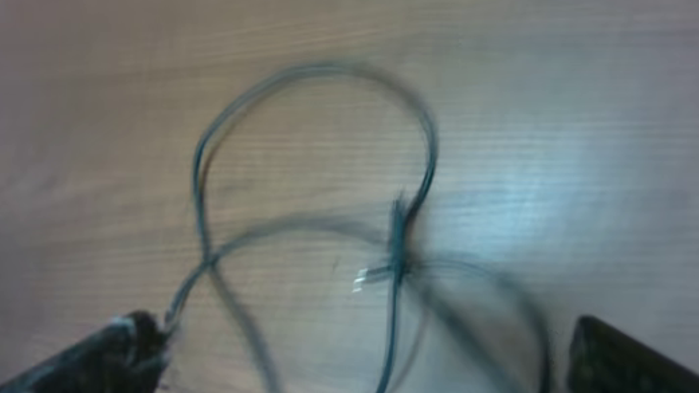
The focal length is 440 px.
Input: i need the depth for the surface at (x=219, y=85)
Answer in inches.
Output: 12.9 inches.
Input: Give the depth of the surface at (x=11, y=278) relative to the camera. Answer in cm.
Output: 37.5 centimetres.
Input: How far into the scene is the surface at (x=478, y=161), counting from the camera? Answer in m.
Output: 0.250 metres.
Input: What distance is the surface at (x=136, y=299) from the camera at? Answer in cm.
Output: 32.5 centimetres.
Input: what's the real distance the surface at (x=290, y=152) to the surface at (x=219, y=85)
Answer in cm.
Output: 8.5 centimetres.
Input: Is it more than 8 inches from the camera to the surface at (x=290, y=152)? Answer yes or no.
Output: Yes.
